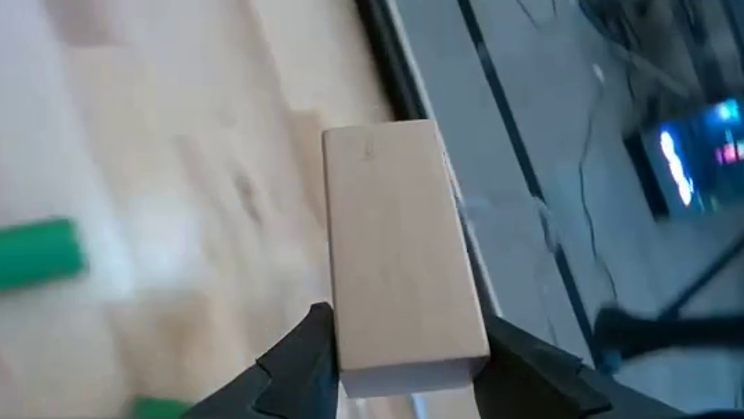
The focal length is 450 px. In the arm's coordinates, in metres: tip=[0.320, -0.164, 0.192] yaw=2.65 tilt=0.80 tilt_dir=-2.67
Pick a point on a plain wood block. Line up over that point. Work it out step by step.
Plain wood block: pixel (401, 247)
Spot straight below the gripper: (213, 354)
Offset right in the image ~ -0.012 m, ignoring height (the point only appears right of the landing spot because of the viewpoint)
Offset up in the image ~ 0.015 m
Image right, in the arm's axes = (cos(yaw), sin(yaw)) = (cos(2.65), sin(2.65)) = (-0.882, 0.472)
Image up, in the arm's axes = (-sin(yaw), cos(yaw)) = (-0.472, -0.882)
Move = offset right * image right + offset up * image up = -0.012 * (-0.882, 0.472) + 0.015 * (-0.472, -0.882) = (0.004, -0.019) m
Target = tip + move = (0.320, -0.164) + (0.004, -0.019) = (0.324, -0.183) m
Length of the move = sqrt(0.004**2 + (-0.019)**2) = 0.019 m
Lined up before the move (within 0.02 m)? 0.019 < 0.02, so yes
